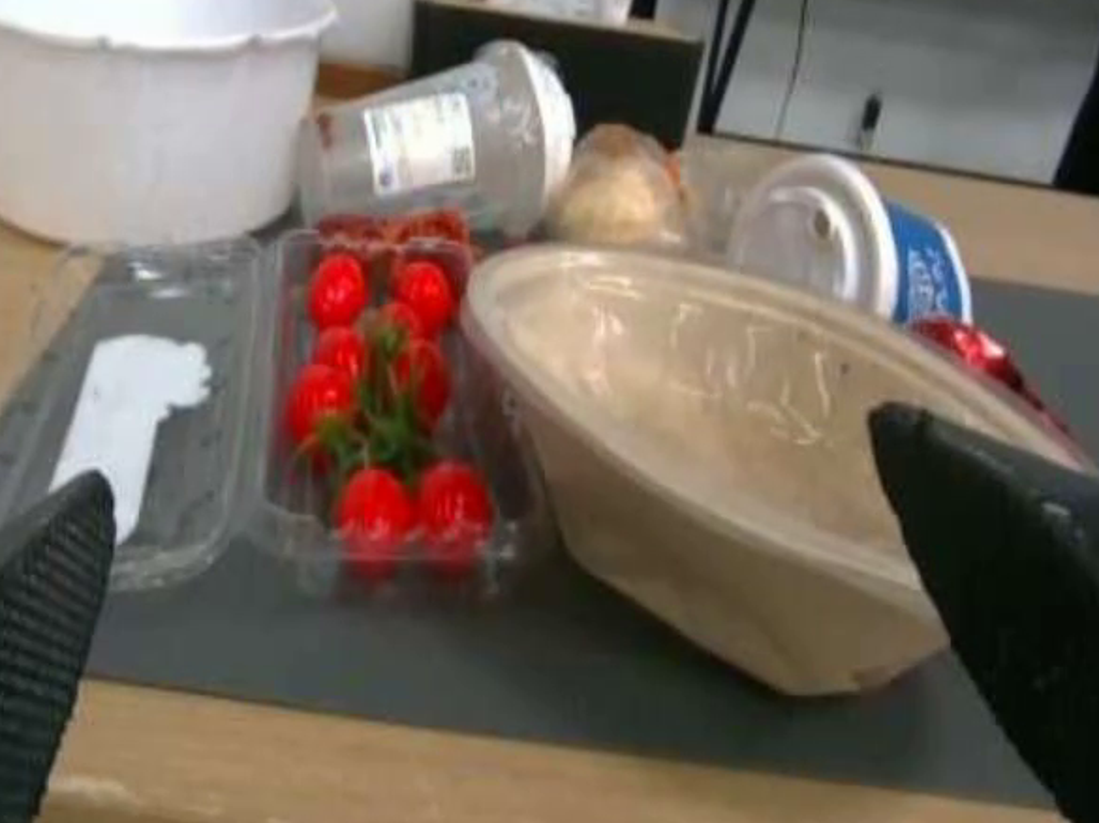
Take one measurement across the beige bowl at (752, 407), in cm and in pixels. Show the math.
Actual span ≈ 11.7 cm
Endpoints: (635, 600), (819, 298)
Span in pixels = √((819 − 635)² + (600 − 298)²) = 354 px
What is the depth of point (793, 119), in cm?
291.1
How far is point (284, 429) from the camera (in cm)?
33.8
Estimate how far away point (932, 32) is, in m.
2.817
